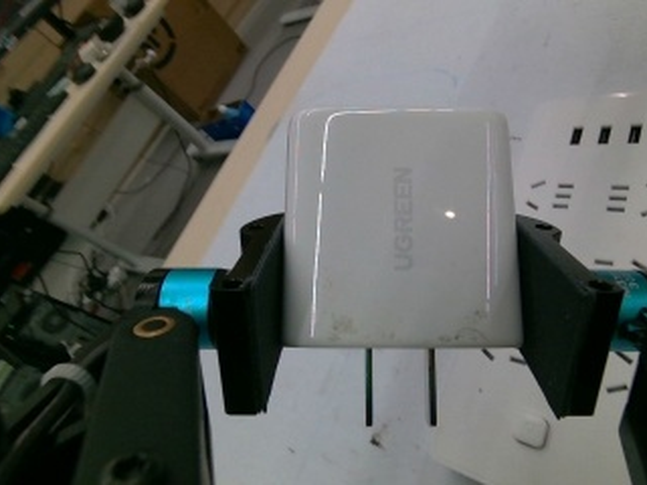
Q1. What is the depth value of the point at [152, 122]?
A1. 2.03 metres

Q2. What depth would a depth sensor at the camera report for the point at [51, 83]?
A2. 1.52 metres

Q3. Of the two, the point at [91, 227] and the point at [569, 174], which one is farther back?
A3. The point at [91, 227]

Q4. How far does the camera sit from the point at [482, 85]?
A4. 0.34 metres

